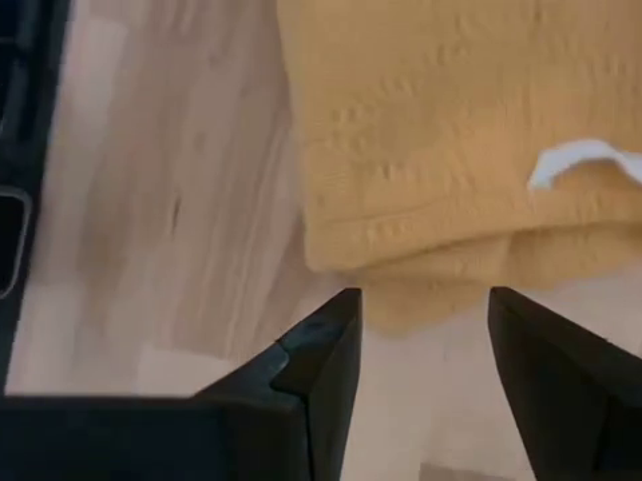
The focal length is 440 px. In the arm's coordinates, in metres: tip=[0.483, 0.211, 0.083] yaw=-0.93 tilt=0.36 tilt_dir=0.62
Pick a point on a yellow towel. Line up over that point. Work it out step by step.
Yellow towel: pixel (446, 87)
Spot straight below the gripper: (411, 285)
Offset right in the picture ≈ 0.011 m
Offset up in the picture ≈ 0.074 m
Picture right, in the arm's axes = (cos(yaw), sin(yaw)) = (cos(-0.93), sin(-0.93)) = (0.598, -0.802)
Picture up, in the arm's axes = (-sin(yaw), cos(yaw)) = (0.802, 0.598)
Move = offset right * picture right + offset up * picture up = 0.011 * (0.598, -0.802) + 0.074 * (0.802, 0.598) = (0.066, 0.035) m
Target = tip + move = (0.483, 0.211) + (0.066, 0.035) = (0.549, 0.246) m
Distance to move = sqrt(0.066^2 + 0.035^2) = 0.075 m
Lined up already (within 0.02 m)? 0.075 >= 0.02, so no
